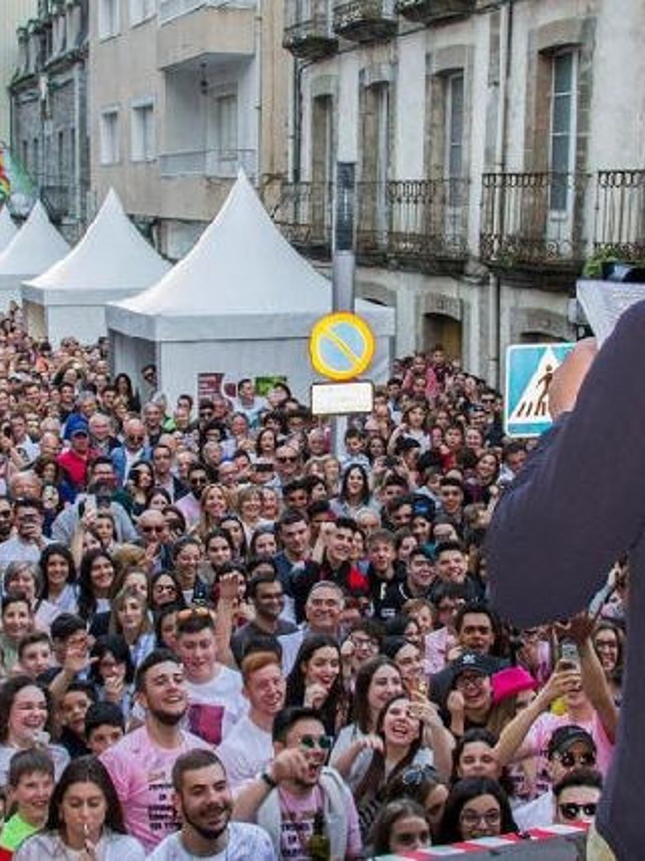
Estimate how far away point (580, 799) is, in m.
4.65
